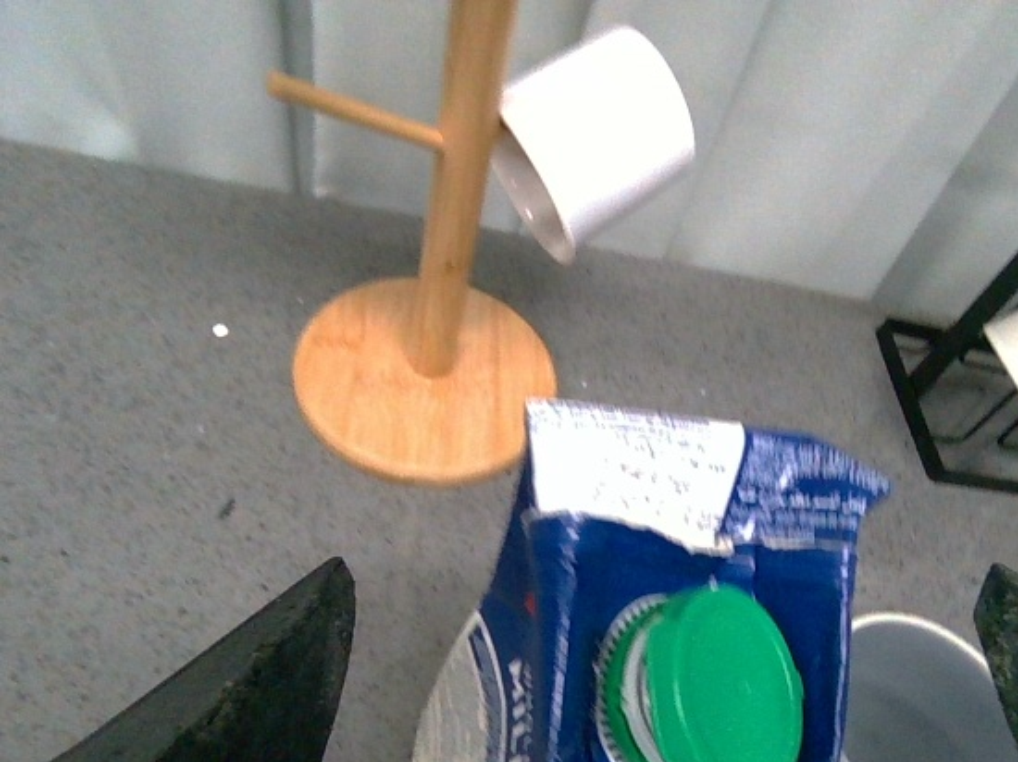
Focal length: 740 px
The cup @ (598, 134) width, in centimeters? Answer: 8.5 centimeters
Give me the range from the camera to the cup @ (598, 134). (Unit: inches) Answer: 10.8 inches
